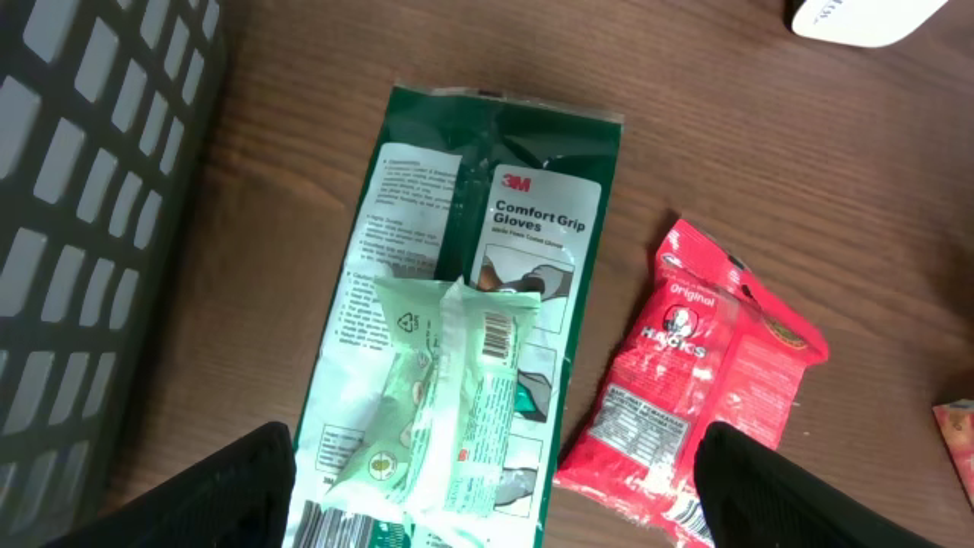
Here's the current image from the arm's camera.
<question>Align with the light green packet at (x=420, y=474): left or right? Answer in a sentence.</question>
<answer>Aligning the TCP with the light green packet at (x=420, y=474) requires a shift to the left.</answer>
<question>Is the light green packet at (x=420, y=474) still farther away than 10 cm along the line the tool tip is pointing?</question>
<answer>No.</answer>
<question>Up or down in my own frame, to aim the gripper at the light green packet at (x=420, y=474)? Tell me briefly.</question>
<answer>The gripper should go down.</answer>
